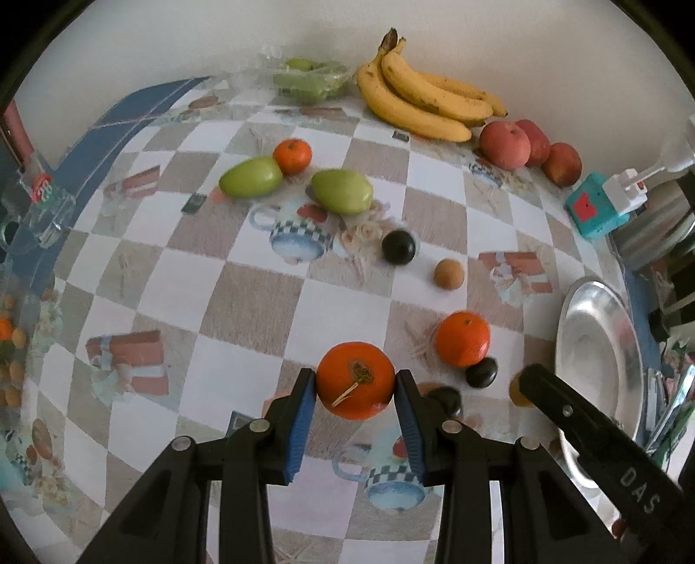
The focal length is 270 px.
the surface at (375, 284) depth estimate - 207 millimetres
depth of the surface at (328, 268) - 206 millimetres
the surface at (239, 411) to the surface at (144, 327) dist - 104 millimetres
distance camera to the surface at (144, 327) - 167 millimetres
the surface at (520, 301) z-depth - 223 millimetres
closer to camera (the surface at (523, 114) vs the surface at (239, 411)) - The surface at (239, 411)
